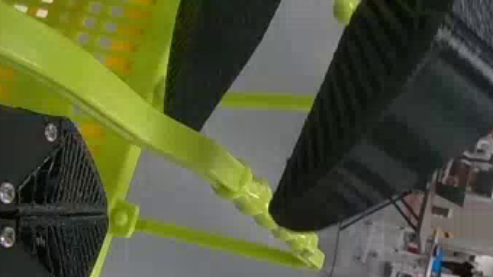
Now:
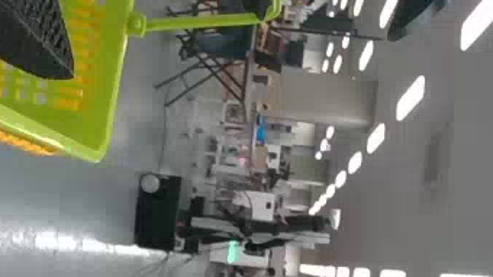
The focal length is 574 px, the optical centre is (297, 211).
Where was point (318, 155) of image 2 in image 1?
out of view
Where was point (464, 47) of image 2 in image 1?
out of view
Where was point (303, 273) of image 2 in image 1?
out of view
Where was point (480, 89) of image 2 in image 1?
out of view
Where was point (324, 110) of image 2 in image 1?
out of view
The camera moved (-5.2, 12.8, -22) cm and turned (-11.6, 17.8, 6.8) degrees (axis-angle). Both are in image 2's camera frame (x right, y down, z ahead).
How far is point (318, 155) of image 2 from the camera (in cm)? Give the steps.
In image 1: out of view, so can't triangulate
Estimated depth ≈ 894.1 cm
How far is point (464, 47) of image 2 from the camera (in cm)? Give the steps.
In image 1: out of view, so can't triangulate
Estimated depth ≈ 537.8 cm
